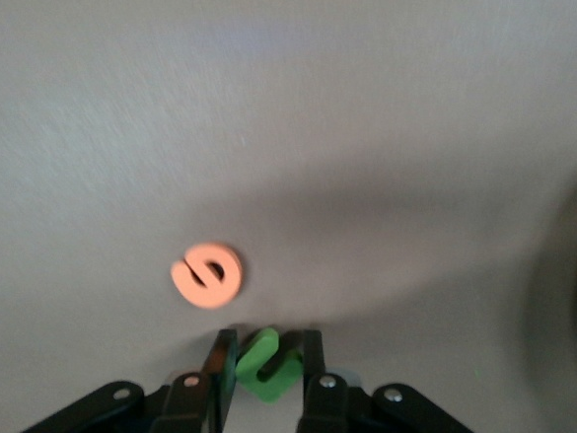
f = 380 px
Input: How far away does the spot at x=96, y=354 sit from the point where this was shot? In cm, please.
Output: 16.5 centimeters
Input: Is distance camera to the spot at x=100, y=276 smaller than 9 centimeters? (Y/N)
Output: N
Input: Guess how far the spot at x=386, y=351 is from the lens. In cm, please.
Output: 16.5 centimeters
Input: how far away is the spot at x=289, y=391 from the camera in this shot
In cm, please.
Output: 16.7 centimeters
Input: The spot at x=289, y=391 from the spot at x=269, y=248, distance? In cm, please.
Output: 6.4 centimeters
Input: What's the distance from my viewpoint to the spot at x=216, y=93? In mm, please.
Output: 151 millimeters
